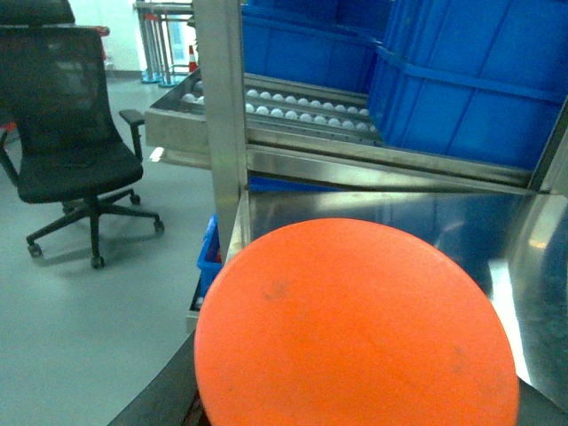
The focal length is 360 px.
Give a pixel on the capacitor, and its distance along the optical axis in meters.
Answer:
[355,328], 0.063 meters

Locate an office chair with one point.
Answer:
[70,133]

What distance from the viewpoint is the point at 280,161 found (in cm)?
66.3

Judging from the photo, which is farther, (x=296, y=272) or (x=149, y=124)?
(x=149, y=124)

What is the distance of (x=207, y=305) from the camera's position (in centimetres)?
7.0

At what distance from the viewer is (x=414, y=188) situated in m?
0.70

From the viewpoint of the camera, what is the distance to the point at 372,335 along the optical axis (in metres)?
0.06

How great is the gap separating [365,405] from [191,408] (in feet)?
0.10

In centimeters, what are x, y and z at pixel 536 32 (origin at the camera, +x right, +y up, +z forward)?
(42.7, 32.8, 61.3)

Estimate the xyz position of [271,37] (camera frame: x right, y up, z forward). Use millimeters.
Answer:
(-56, 539, 1041)

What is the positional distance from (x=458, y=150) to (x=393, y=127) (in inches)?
5.76

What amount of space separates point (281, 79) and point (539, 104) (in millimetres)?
670

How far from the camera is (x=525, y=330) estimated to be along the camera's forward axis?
0.40 metres

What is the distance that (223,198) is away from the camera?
689 millimetres

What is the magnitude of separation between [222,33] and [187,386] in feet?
1.85

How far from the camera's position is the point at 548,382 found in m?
0.35

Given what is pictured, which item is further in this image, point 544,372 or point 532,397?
point 544,372

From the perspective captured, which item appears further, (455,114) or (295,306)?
(455,114)

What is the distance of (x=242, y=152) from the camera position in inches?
25.22
